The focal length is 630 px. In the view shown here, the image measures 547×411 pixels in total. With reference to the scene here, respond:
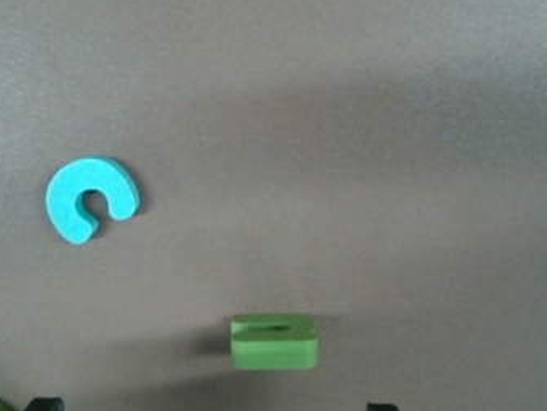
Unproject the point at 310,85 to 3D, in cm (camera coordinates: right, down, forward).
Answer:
(1.1, -3.5, 18.3)

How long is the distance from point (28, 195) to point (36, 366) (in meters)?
0.053

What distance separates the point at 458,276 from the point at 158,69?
110mm

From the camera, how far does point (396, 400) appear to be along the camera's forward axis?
0.199m

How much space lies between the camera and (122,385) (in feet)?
0.635

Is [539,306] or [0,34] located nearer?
[0,34]

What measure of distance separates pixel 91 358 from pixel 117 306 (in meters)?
0.019

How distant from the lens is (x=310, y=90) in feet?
0.602

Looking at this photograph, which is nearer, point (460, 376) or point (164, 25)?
point (164, 25)

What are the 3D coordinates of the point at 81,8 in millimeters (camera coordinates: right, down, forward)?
(-55, -56, 177)

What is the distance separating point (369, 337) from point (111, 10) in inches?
4.87

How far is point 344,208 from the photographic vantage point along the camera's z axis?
0.189 m

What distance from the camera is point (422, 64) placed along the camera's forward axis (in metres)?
0.184

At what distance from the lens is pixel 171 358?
0.634 feet

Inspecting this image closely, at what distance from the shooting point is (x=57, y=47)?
178 mm

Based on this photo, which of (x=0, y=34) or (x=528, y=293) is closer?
(x=0, y=34)

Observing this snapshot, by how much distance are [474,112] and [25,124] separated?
0.432 ft

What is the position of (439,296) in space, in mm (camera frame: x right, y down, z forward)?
(51, 28, 195)

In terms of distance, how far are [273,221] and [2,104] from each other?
3.39 inches

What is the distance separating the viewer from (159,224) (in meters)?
0.187

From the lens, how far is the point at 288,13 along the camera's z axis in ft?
0.591
